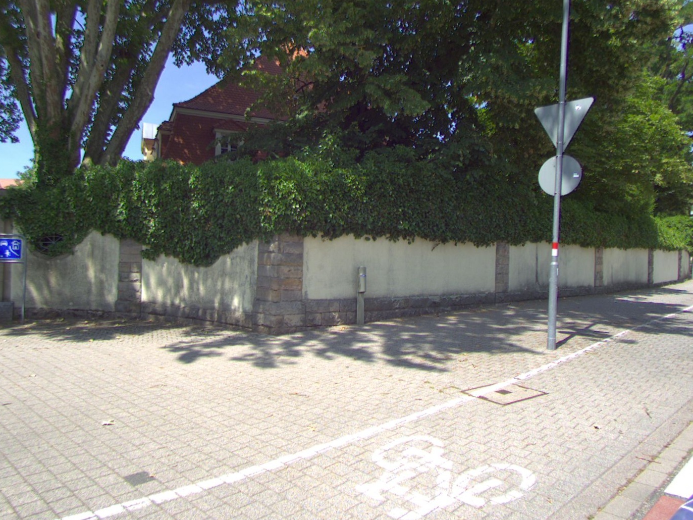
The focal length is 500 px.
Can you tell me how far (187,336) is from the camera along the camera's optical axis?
8361 millimetres

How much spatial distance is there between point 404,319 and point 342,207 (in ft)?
8.40

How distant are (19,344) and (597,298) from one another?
1430 centimetres

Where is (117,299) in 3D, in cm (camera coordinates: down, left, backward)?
(86, 513, -1078)

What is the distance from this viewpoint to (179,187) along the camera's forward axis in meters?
10.1

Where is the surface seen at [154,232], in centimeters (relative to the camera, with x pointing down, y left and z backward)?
(-55, 411, -1037)

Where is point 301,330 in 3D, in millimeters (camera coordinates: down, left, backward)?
(1221, 832, -8998)

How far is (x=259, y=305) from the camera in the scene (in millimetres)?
9015

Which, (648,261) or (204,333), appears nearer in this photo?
(204,333)

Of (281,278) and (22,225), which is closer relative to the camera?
(281,278)

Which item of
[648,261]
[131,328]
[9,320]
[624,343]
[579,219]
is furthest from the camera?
[648,261]

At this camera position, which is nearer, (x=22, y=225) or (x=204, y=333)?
(x=204, y=333)

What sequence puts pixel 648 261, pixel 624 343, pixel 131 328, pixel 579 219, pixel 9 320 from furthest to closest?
1. pixel 648 261
2. pixel 579 219
3. pixel 9 320
4. pixel 131 328
5. pixel 624 343

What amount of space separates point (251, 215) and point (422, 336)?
3582mm

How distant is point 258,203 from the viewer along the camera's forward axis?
8705 millimetres

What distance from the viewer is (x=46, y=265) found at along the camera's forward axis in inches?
426

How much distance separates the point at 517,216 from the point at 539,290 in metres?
2.54

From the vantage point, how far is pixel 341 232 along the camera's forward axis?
31.5 feet

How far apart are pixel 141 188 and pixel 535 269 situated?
10.3 m

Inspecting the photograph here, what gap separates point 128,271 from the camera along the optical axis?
1077 centimetres

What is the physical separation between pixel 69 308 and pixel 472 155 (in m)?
9.78

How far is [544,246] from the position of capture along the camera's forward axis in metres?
14.5

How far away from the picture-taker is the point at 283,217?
8.67m
